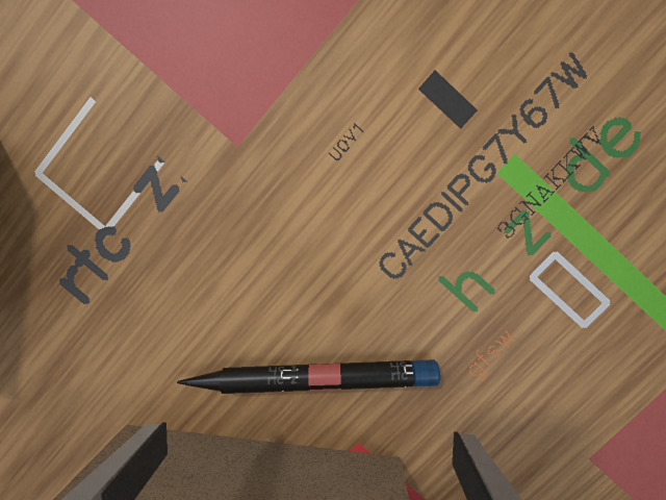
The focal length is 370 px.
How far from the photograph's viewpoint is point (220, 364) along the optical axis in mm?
181

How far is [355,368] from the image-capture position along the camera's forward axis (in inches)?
6.70

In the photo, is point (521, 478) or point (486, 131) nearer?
point (486, 131)

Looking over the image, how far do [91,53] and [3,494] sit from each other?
22.8 cm

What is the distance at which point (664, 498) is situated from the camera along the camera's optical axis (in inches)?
7.22

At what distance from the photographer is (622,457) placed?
18.1 cm

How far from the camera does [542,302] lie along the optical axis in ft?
0.567

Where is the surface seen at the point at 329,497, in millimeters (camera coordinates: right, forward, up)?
(-2, 154, -104)

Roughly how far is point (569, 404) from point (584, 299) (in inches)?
2.07

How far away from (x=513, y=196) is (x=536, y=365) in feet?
0.268

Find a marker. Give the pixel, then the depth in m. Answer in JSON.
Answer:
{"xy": [319, 377], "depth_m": 0.169}

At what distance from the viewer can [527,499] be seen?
0.186 meters

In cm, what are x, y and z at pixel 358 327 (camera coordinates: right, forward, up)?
(1.2, 17.7, -3.7)

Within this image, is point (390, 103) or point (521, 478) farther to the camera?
point (521, 478)

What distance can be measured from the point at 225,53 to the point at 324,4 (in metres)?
0.048

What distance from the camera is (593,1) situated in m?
0.156

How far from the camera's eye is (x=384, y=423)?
0.183m
